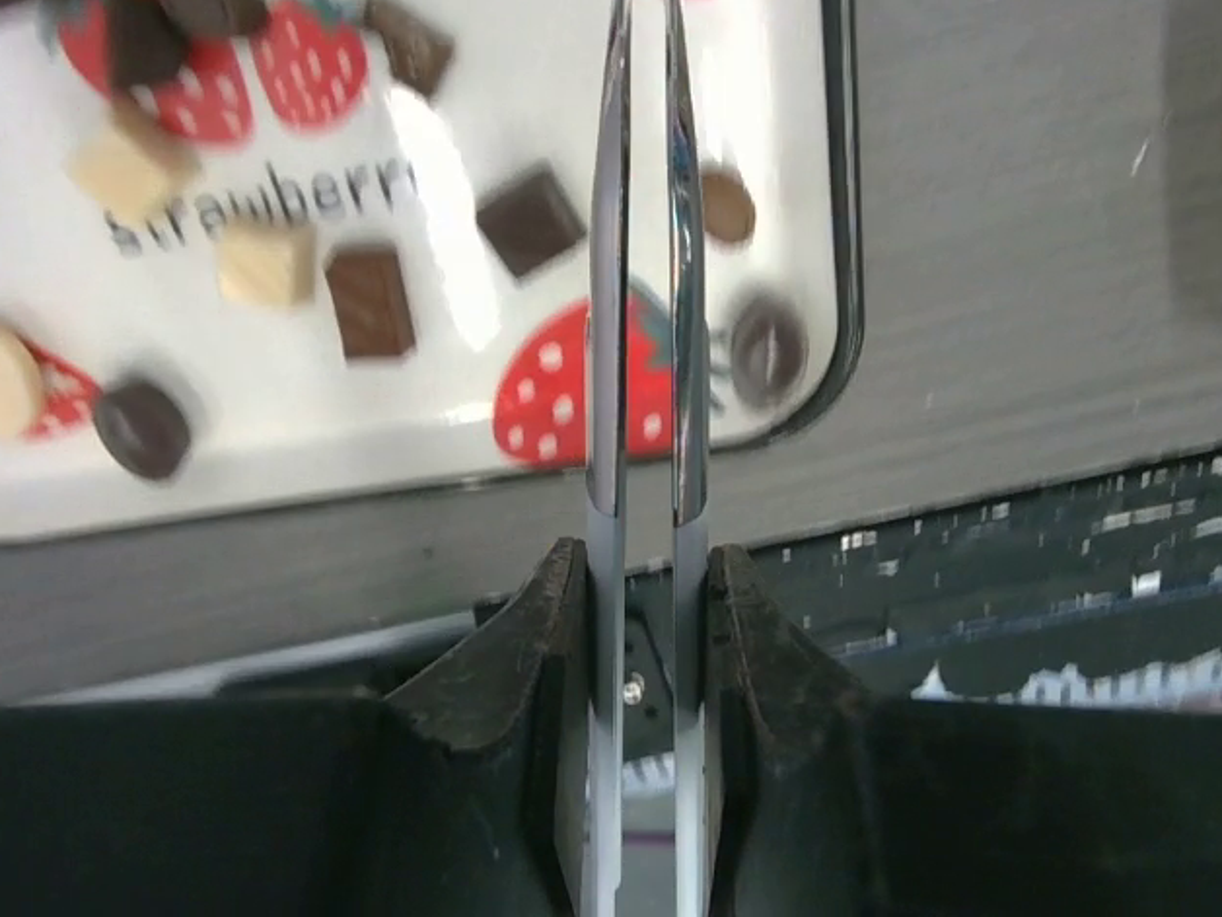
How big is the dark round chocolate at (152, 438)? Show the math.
Physical size ≈ 3.4 cm
Edge pixels: (106, 392), (180, 466)
Apparent size = sqrt((180 - 106)^2 + (466 - 392)^2) = 105 px
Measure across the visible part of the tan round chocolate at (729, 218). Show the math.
Physical size ≈ 2.4 cm
Edge pixels: (727, 169), (731, 245)
Apparent size = sqrt((731 - 727)^2 + (245 - 169)^2) = 76 px
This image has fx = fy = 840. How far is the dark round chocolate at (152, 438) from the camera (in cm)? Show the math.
Depth = focal length * physical size / apparent size = 840 * 3.4 / 105 = 27.2 cm
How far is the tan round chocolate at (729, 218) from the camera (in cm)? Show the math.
Depth = focal length * physical size / apparent size = 840 * 2.4 / 76 = 26.5 cm
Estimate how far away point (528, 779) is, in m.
0.084
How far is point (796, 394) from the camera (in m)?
0.283
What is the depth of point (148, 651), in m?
0.365
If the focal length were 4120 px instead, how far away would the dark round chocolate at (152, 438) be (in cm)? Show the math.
Depth = focal length * physical size / apparent size = 4120 * 3.4 / 105 = 133.4 cm
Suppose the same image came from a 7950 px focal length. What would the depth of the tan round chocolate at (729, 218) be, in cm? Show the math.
Depth = focal length * physical size / apparent size = 7950 * 2.4 / 76 = 251.1 cm
